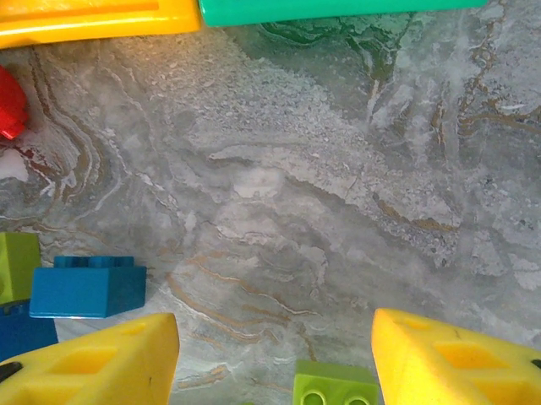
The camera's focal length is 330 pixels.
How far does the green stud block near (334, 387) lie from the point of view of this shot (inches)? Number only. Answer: 4.8
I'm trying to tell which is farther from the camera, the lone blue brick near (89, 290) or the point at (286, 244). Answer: point at (286, 244)
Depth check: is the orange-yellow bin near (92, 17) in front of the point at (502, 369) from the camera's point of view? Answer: no
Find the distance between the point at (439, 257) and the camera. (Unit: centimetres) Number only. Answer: 14.6
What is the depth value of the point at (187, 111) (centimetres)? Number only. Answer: 16.9
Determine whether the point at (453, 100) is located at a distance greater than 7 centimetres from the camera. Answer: yes
